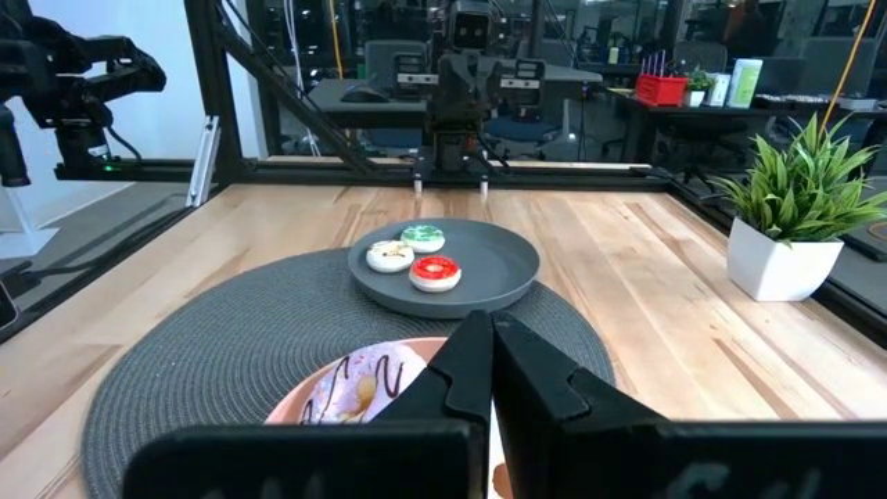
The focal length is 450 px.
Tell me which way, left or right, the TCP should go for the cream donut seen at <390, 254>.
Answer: Left
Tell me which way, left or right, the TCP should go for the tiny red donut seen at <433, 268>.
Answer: Left
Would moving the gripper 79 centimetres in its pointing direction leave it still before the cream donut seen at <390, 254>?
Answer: No
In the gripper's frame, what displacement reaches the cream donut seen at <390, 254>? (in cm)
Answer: Left 7.3 centimetres, down 11.1 centimetres, forward 33.9 centimetres
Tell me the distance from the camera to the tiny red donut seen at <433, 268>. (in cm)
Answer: About 43.9 centimetres
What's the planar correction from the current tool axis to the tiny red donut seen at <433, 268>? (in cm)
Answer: Left 2.7 centimetres, down 11.4 centimetres
